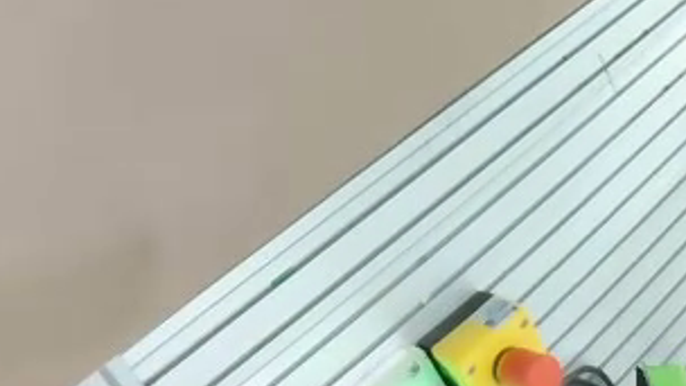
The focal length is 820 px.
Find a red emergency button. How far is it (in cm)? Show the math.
Position in the image: (529, 375)
Edge pixels: (497, 370), (559, 382)
Size in pixels = √((559 − 497)² + (382 − 370)²) = 63 px
Actual size ≈ 4.7 cm
Distance = focal length × actual size / size in pixels = 820 × 4.7 / 63 = 61.2 cm
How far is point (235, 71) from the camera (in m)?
0.401
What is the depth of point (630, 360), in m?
0.775
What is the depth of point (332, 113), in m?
0.432
